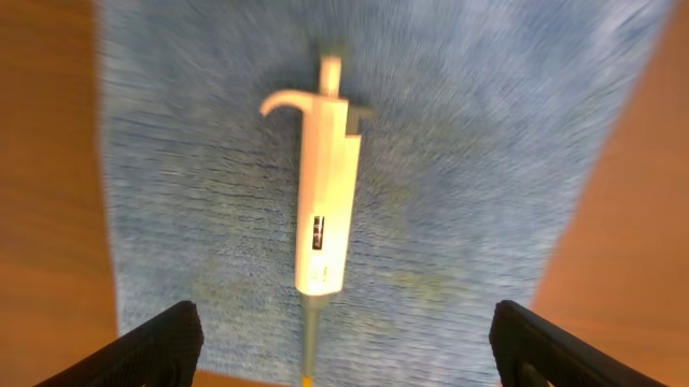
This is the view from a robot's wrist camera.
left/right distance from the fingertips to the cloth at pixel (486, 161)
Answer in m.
Should be 0.084 m to the right.
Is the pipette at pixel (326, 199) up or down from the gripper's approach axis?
You'd move down.
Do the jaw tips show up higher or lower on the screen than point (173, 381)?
In the picture, the jaw tips appear higher than point (173, 381).
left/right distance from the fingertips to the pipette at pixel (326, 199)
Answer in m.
Should be 0.014 m to the left.
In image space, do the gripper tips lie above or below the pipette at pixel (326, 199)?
In the photo, the gripper tips are below the pipette at pixel (326, 199).
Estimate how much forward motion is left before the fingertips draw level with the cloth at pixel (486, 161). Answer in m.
Roughly 0.138 m.
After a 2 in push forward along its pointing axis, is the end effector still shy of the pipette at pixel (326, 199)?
Yes
